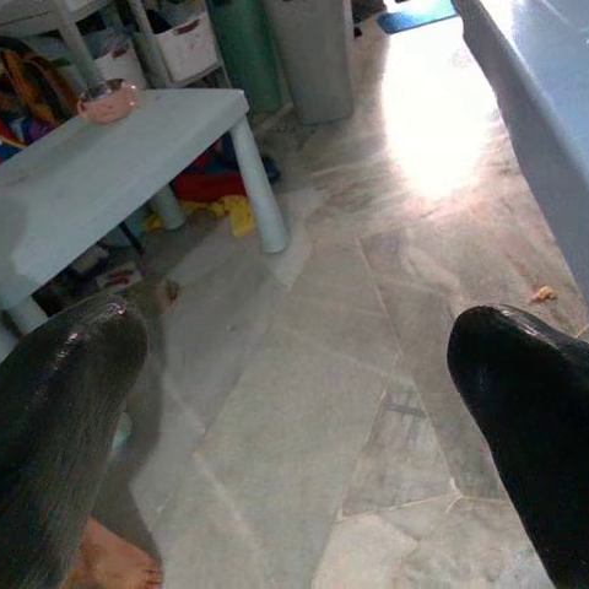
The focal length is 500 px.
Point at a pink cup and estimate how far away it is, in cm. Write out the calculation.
Pixel: (109, 101)
Edge pixels: (79, 114), (137, 90)
Span in pixels = √((137 − 79)² + (114 − 90)²) = 63 px
Physical span ≈ 15.4 cm
Depth = focal length × physical span / span in pixels = 500 × 15.4 / 63 = 122.2 cm
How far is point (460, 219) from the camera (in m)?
1.217
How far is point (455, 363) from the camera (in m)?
0.100
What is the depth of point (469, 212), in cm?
122.4
